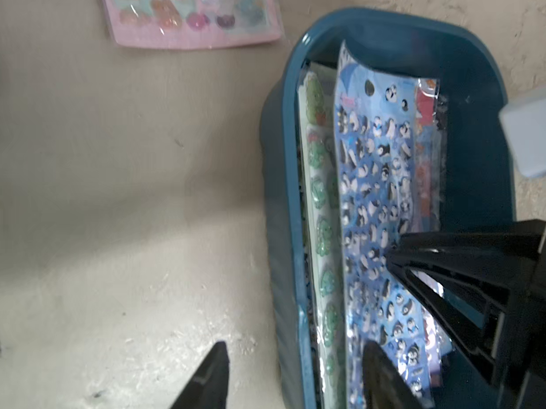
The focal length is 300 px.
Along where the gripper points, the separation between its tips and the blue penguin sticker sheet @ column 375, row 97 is 12.5 cm.
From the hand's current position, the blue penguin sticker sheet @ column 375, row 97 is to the right.
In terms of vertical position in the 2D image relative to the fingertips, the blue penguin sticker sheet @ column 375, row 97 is further up.
